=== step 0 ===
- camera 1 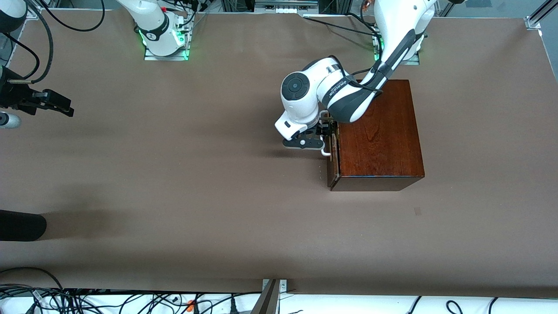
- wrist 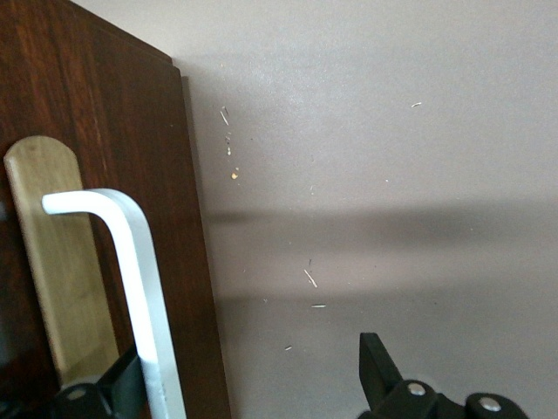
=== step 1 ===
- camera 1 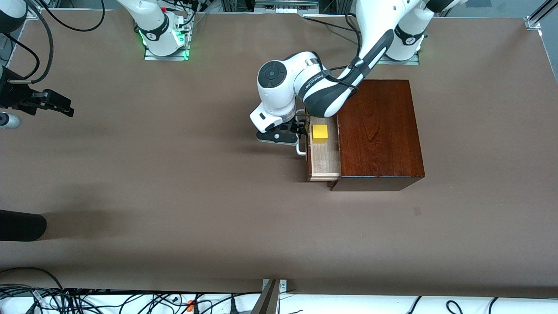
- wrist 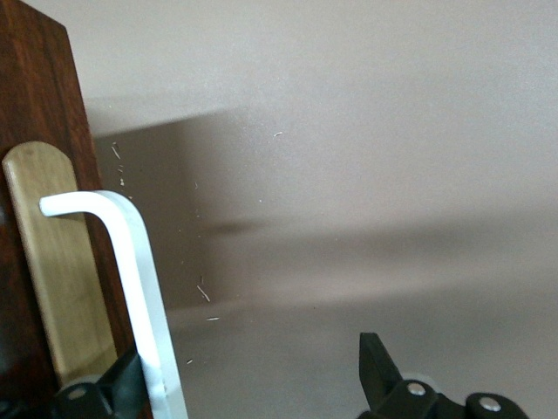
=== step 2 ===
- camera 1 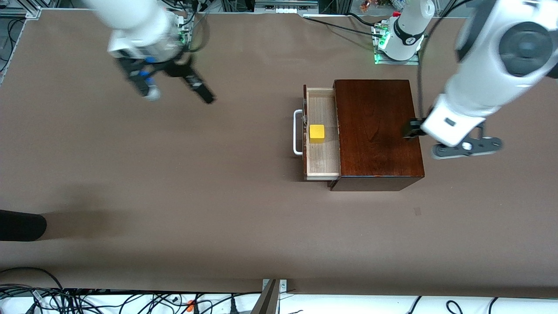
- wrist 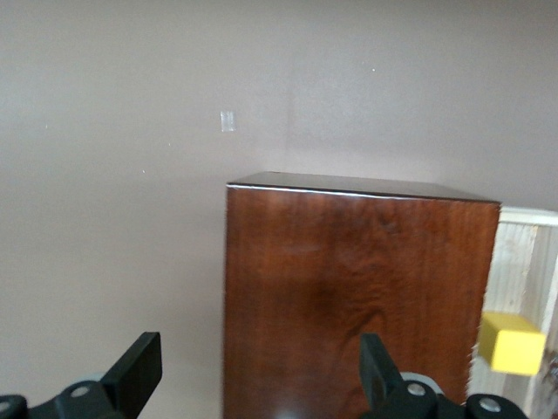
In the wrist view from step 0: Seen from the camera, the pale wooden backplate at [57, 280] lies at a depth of 4.9 in.
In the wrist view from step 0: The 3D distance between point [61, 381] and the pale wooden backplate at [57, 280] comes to 1.5 in.
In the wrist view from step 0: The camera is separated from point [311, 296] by 10.7 in.
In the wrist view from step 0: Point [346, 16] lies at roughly 9.0 in from the camera.
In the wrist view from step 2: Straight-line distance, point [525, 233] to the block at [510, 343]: 4.9 in.
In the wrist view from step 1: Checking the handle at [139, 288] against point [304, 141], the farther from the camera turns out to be point [304, 141].
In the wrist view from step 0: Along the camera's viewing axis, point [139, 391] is 5.0 in out.
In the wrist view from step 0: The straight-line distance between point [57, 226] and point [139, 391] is 2.8 in.
